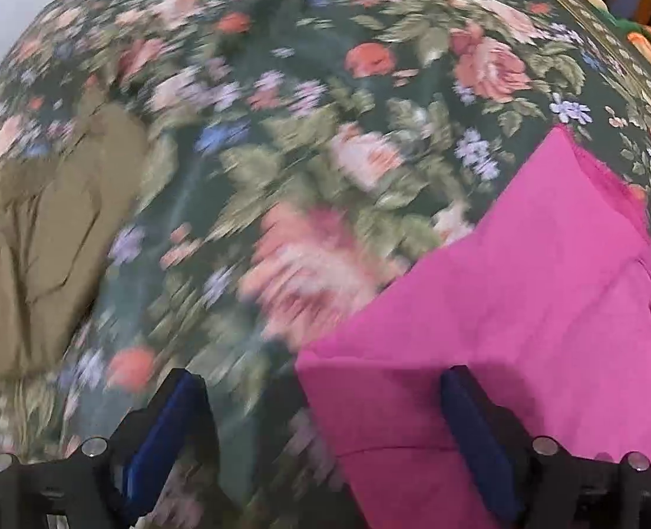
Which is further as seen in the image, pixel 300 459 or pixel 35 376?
pixel 35 376

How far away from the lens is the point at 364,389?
10.8cm

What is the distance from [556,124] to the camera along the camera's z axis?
0.16 m

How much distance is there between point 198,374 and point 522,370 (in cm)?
11.2

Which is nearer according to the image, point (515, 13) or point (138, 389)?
point (138, 389)

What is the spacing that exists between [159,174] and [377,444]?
0.15m

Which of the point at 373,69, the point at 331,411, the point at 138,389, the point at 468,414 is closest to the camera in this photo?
the point at 468,414

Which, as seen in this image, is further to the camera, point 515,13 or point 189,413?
point 515,13

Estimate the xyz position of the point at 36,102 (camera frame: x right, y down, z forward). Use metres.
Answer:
(-0.352, -0.203, 0.303)

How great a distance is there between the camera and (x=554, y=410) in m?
0.09

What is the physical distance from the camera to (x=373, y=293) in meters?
0.13

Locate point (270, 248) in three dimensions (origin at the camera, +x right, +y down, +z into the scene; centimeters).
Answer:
(-2.0, -0.6, 13.2)

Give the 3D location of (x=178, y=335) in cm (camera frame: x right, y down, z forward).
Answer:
(-5.8, 2.8, 13.3)

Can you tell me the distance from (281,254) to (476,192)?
9.6 cm

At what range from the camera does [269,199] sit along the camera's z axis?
0.14 m

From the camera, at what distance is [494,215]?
0.434 feet

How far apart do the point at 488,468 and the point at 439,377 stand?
3.8cm

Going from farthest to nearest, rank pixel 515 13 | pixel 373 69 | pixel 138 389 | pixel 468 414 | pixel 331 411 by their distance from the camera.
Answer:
pixel 515 13, pixel 373 69, pixel 138 389, pixel 331 411, pixel 468 414

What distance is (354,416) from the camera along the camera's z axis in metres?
0.10

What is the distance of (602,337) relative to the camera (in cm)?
10.0

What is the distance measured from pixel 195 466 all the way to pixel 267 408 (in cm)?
3.4

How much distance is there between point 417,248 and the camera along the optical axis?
0.14 meters

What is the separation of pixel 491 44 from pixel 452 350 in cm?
19.4
